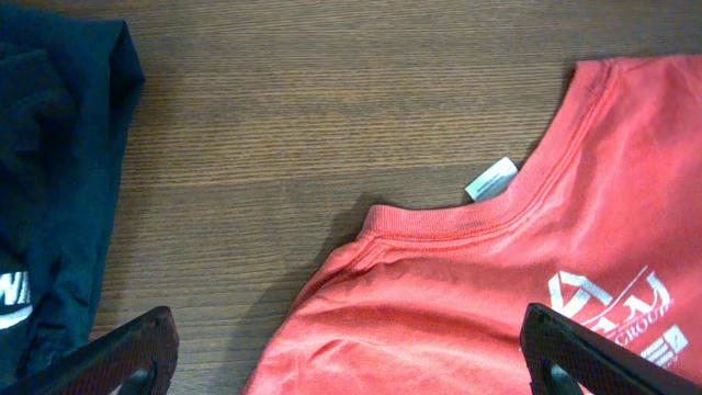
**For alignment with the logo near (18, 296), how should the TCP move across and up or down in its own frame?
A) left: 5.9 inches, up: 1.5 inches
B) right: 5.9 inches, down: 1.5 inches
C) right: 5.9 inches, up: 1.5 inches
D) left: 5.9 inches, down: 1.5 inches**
D

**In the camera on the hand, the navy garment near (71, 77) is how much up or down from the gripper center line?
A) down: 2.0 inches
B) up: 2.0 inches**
B

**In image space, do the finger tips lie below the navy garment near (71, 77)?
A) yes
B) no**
A

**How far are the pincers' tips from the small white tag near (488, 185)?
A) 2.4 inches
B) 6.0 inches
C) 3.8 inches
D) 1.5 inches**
B

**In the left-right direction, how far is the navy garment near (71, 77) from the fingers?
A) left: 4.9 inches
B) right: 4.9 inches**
A

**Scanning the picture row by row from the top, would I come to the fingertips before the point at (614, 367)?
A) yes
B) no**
A

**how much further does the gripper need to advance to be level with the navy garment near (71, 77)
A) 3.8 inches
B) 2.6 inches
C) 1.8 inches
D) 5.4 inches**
A

